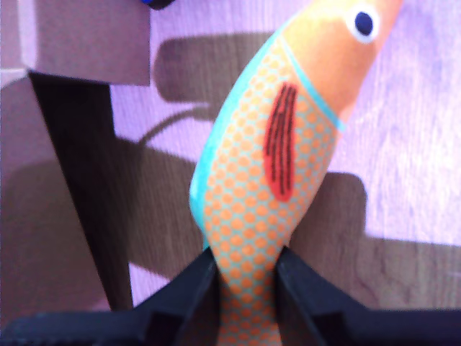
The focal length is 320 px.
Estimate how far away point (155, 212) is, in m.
0.185
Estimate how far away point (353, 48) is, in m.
0.108
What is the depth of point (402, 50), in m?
0.131
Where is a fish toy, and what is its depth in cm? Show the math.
Position in the image: (277, 181)
Opposite edges: (209, 136), (323, 177)
Size in the image = √((323 − 209)² + (177 − 136)²) = 121 px
Physical size ≈ 4.4 cm
Depth = focal length × physical size ÷ size in the image = 320 × 4.4 ÷ 121 = 11.6 cm
